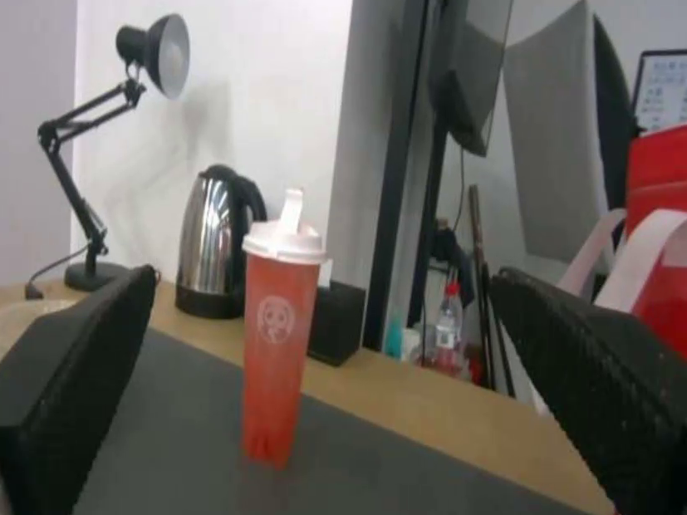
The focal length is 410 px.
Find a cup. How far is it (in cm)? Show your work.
Position in the image: (276, 354)
Edge pixels: (244, 328), (309, 328)
Size in pixels = 309 - 244 = 65 px
Physical size: about 6.8 cm
Distance = focal length * physical size / size in pixels = 410 * 6.8 / 65 = 42.9 cm
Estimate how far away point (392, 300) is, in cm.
116.8
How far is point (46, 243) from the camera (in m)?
1.216
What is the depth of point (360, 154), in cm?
94.0
